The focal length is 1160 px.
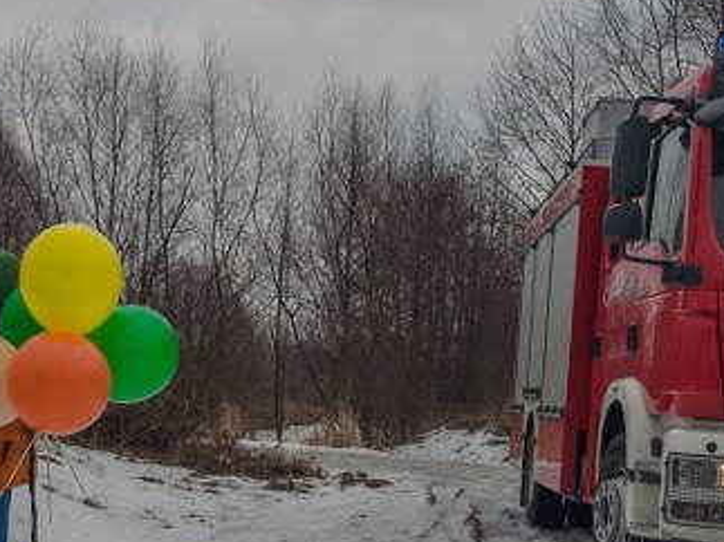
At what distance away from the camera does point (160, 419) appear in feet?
52.5

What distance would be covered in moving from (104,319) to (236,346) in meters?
16.8

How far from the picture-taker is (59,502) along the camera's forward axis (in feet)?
31.6

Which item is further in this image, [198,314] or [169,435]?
[198,314]

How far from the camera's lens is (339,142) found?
3584 centimetres

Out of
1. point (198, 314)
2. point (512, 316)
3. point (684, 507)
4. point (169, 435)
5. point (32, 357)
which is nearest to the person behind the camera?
point (32, 357)

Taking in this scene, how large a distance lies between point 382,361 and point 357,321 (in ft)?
5.00

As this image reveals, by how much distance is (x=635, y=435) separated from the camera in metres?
6.32

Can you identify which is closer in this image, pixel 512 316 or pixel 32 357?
pixel 32 357

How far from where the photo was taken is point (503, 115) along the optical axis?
2786cm

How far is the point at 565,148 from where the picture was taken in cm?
2649

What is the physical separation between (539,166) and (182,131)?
8275mm

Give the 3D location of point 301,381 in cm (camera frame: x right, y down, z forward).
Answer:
(-184, 343, 3548)

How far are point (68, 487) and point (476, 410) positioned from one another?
24.7 meters

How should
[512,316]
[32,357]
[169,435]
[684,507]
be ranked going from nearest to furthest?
1. [32,357]
2. [684,507]
3. [169,435]
4. [512,316]

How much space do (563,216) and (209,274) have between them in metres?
13.3

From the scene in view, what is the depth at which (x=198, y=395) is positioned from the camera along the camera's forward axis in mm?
17268

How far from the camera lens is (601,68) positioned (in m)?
21.7

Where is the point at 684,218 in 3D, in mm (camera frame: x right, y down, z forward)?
(1698, -271, 6092)

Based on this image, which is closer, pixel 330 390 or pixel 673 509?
pixel 673 509

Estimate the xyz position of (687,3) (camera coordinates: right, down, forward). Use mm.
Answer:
(5138, -4202, 18534)

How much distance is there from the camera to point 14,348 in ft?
12.6

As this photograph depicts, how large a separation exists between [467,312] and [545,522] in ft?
81.2
